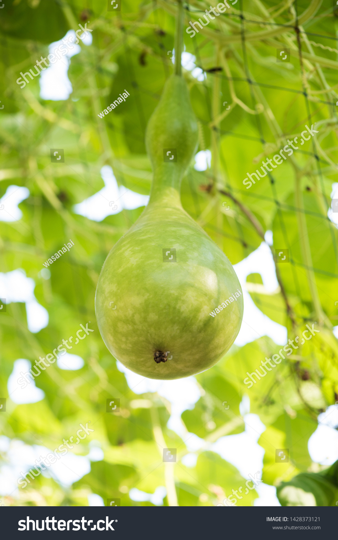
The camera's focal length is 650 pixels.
distance from the green bottle gourd seen at (162, 282) to the spot at pixel (165, 246) in cm? 3.6
dist the spot at pixel (143, 324) to the spot at pixel (210, 276) in cm? 7.3
Would the green bottle gourd seen at (162, 282) be more than 100 cm from the camera in this shot? No
Is the spot at pixel (143, 324) less than 100 cm away from where the picture was taken? Yes
What's the range from the camera to the spot at pixel (214, 328) in cm? 57.6
